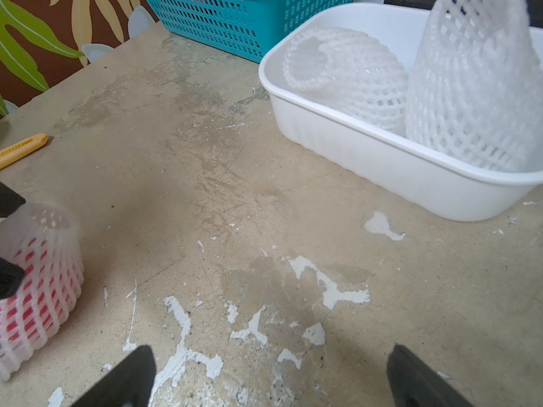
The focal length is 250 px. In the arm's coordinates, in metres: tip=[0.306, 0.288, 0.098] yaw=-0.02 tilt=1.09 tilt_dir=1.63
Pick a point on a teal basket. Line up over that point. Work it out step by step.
Teal basket: pixel (242, 22)
Where the gripper would land: (290, 381)
Error right in the image: about -0.040 m
Error up in the image: about 0.352 m
Image right, in the arm's axes = (cos(yaw), sin(yaw)) = (cos(-0.02), sin(-0.02)) = (1.000, -0.020)
Image up, in the arm's axes = (-sin(yaw), cos(yaw)) = (0.020, 1.000)
Move = error right * image right + error up * image up = -0.040 * (1.000, -0.020) + 0.352 * (0.020, 1.000) = (-0.033, 0.353) m
New position = tip + move = (0.306, 0.288) + (-0.033, 0.353) = (0.273, 0.641) m
Length of the move = sqrt((-0.033)^2 + 0.353^2) = 0.355 m
Lined up to begin with (within 0.02 m)? 0.355 >= 0.02, so no
